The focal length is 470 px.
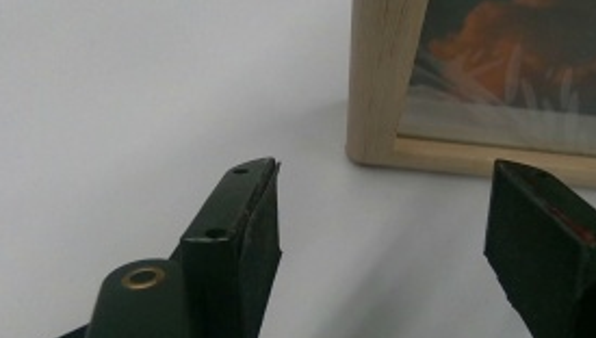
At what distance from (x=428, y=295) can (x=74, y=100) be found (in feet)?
0.48

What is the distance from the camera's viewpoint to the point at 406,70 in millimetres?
122

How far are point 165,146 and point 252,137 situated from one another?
0.03 metres

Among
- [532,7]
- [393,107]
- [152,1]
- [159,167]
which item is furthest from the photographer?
[152,1]

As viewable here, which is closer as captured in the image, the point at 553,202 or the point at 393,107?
the point at 553,202

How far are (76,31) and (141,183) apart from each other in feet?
0.27

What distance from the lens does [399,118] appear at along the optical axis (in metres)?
0.15

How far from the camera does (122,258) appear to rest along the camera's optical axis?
0.15 metres

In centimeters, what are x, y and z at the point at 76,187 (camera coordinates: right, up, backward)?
(-7.5, -0.6, -16.6)

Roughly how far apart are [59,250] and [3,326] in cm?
2.5

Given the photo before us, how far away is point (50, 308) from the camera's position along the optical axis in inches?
5.77

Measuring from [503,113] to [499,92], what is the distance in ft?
0.04

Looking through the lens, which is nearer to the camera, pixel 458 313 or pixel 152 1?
pixel 458 313

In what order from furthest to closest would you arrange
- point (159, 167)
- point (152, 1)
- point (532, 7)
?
point (152, 1), point (159, 167), point (532, 7)

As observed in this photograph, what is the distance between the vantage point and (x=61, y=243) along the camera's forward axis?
15.7cm

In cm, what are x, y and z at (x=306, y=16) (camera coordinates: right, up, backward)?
(0.4, 6.5, -20.0)

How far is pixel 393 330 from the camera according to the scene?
0.14 metres

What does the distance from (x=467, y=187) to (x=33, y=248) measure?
0.469ft

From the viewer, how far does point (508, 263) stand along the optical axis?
8.3cm

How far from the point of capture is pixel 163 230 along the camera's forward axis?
0.16 m

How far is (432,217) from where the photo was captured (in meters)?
0.15

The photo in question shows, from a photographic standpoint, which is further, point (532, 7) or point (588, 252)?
point (532, 7)

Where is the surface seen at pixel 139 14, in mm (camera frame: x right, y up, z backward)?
(-66, 66, -206)
